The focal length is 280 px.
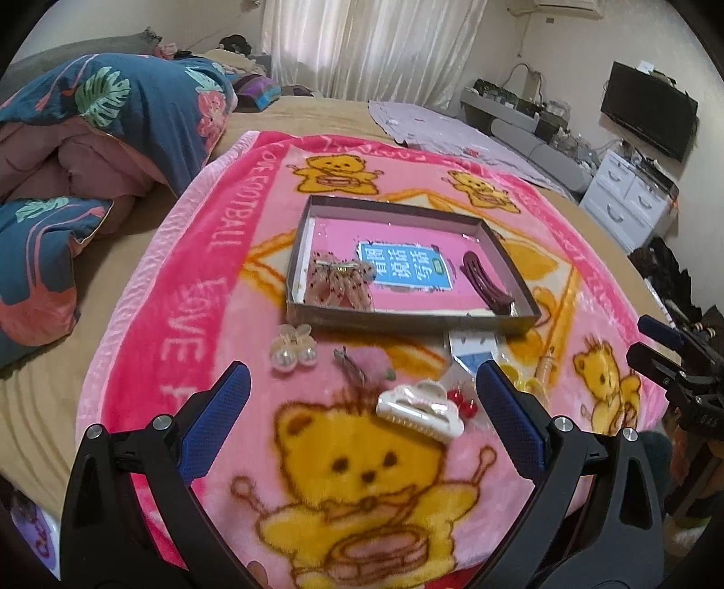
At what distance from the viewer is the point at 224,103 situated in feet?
1.46

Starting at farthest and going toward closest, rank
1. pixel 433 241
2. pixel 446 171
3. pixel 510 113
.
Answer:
pixel 510 113, pixel 446 171, pixel 433 241

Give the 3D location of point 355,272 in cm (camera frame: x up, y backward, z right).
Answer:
(1.8, -30.4, -0.6)

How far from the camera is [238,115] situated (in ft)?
3.05

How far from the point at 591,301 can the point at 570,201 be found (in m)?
0.73

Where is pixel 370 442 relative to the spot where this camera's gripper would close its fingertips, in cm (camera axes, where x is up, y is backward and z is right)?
(-9.1, -7.4, 0.8)

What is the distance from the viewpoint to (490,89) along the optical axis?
218.4cm

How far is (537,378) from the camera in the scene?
0.870ft

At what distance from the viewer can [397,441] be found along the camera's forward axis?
20.7 cm

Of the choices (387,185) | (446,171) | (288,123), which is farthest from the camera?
(288,123)

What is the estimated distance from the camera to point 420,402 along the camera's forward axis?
0.704ft

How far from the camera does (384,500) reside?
6.67 inches

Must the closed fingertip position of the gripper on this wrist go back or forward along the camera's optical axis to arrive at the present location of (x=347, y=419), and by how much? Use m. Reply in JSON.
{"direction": "forward", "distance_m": 0.086}

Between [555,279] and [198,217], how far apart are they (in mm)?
639

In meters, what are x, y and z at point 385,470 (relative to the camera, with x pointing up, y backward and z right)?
(-0.144, -0.187, 0.019)

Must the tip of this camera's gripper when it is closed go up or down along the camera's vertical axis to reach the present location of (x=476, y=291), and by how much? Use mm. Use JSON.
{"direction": "up", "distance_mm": 31}

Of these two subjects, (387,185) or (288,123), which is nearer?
(387,185)

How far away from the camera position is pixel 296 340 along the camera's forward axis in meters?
0.24

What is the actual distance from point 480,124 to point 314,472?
3105 millimetres

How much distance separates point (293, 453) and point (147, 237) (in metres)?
0.41

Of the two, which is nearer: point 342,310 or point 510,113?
point 342,310

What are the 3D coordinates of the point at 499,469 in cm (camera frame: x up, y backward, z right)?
(-16.4, -19.1, 12.6)

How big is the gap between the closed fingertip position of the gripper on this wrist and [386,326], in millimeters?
149

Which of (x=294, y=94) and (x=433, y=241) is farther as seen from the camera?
(x=294, y=94)

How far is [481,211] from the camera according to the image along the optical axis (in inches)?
21.99

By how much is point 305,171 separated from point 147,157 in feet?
1.07

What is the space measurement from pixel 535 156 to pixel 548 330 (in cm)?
198.9
